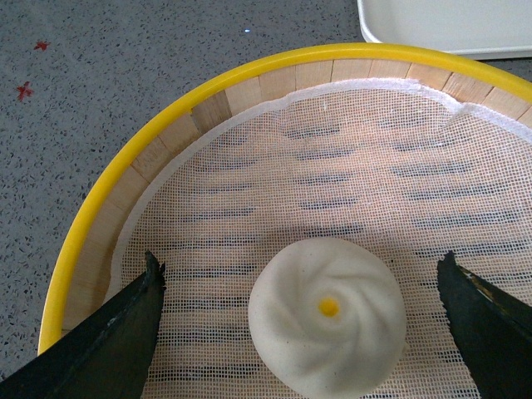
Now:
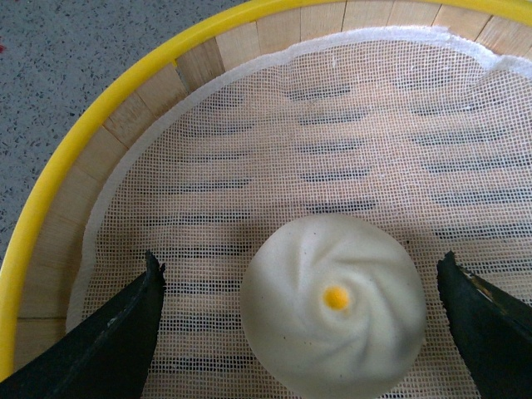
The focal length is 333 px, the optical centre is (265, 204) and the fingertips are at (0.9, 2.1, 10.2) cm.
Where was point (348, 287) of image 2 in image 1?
[339, 298]
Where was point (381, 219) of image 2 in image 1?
[368, 241]
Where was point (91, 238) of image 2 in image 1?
[117, 261]
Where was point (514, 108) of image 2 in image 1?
[478, 145]
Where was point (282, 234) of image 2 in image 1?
[283, 255]
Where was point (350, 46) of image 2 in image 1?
[338, 93]
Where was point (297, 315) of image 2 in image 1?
[297, 322]
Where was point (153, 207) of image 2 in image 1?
[170, 233]
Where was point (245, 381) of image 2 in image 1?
[253, 385]
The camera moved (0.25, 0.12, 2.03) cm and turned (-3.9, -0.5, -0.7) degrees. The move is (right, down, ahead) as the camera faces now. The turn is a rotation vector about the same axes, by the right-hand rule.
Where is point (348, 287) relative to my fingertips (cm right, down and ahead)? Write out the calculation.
Match in image 1: (339, 298)
Lens distortion: small
Without the rotation = (339, 298) rotated by (3.9, 0.5, 0.7) degrees = (340, 275)
Shift in y = 275 - 287 = -12 px
Pixels from centre = 275 - 204 = 71 px
Depth = (focal length * move down - pixels from centre * move ahead) / shift = (333 * 0.12 - 71 * 2.03) / (-12) = (39.96 - 144.13) / (-12) = -104.17 / (-12) = 8.7 cm
Right of the camera = (x - centre x) * depth / focal length = (348 - 265) * 8.7 / 333 = 2.2 cm
Down from the camera = (y - centre y) * depth / focal length = (287 - 204) * 8.7 / 333 = 2.2 cm
From the fingertips = (right, down, depth) - fingertips = (2.2, 2.2, 8.7) - (0.9, 2.1, 10.2) = (1.3, 0.1, -1.5) cm
Between the fingers? yes
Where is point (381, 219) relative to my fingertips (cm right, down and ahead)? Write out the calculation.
Match in image 1: (368, 241)
Lens distortion: small, but the shift is too small to rely on once the turn is undone
Estimated depth ~ 12.9 cm
Right of the camera = (x - centre x) * depth / focal length = (381 - 265) * 12.9 / 333 = 4.5 cm
Down from the camera = (y - centre y) * depth / focal length = (219 - 204) * 12.9 / 333 = 0.6 cm
From the fingertips = (right, down, depth) - fingertips = (4.5, 0.6, 12.9) - (0.9, 2.1, 10.2) = (3.6, -1.5, 2.7) cm
Between the fingers? no
